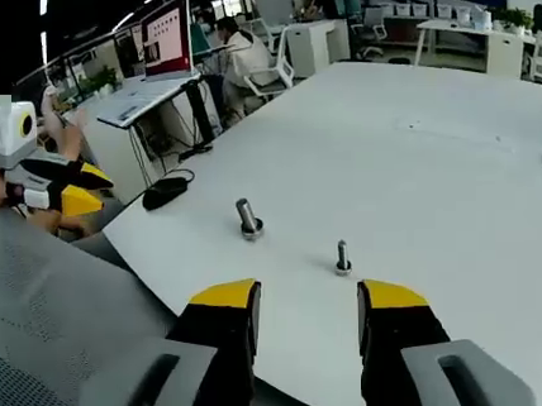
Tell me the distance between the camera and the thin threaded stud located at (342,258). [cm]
31.7 cm

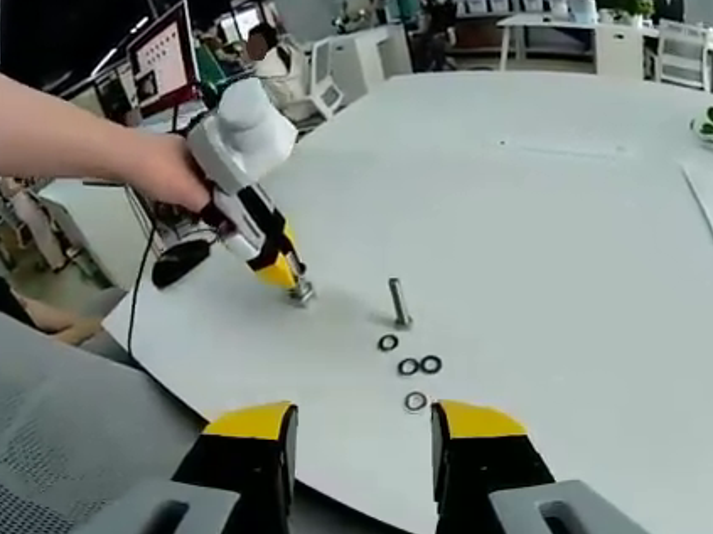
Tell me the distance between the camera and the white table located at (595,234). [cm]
35.2 cm

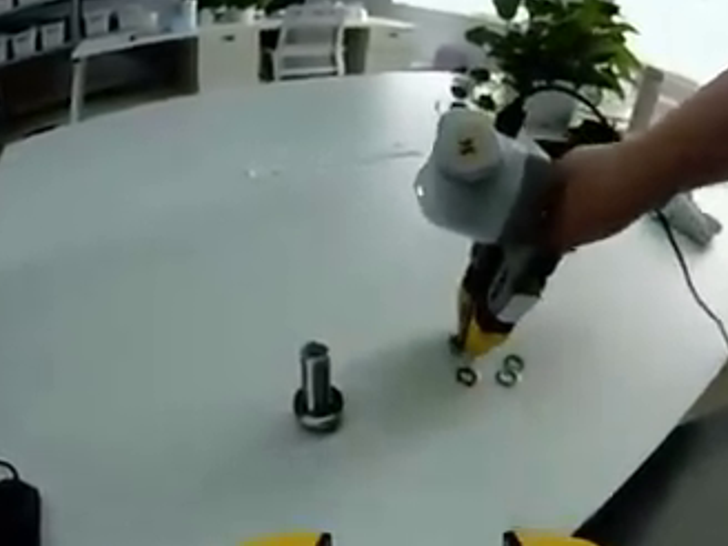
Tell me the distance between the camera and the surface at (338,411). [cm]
31.8 cm

